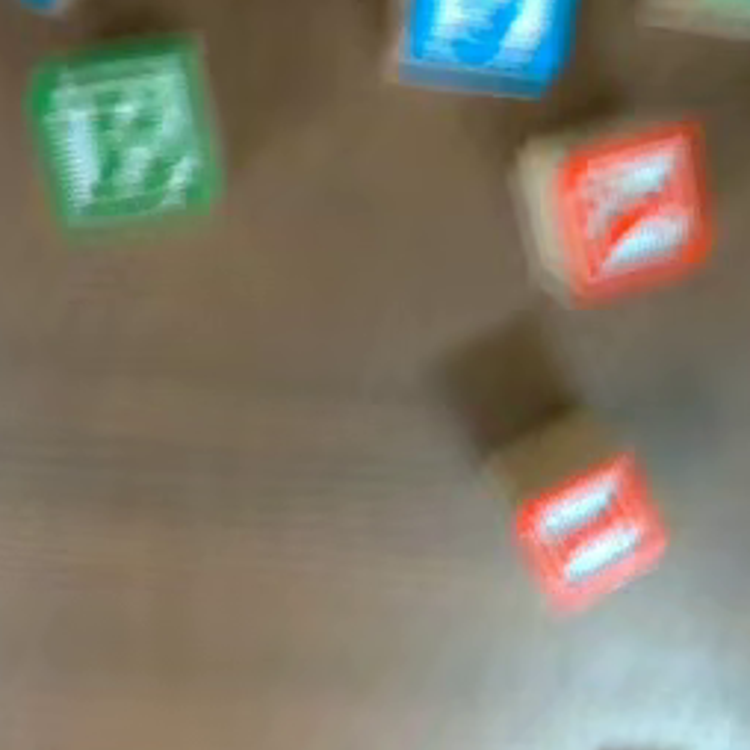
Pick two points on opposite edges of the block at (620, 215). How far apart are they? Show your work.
Real size ≈ 3.5 cm
Edge pixels: (601, 128), (636, 289)
Apparent size = √((636 − 601)² + (289 − 128)²) = 165 px
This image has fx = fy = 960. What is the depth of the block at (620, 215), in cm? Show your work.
Depth = focal length × real size / apparent size = 960 × 3.5 / 165 = 20.4 cm
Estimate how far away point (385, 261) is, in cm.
22.8
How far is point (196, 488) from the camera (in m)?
0.238
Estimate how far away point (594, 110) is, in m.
0.226
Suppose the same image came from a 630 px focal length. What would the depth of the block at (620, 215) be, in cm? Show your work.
Depth = focal length × real size / apparent size = 630 × 3.5 / 165 = 13.4 cm
